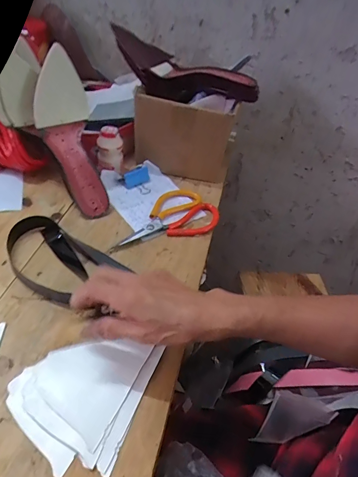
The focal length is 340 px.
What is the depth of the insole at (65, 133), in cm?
55.6
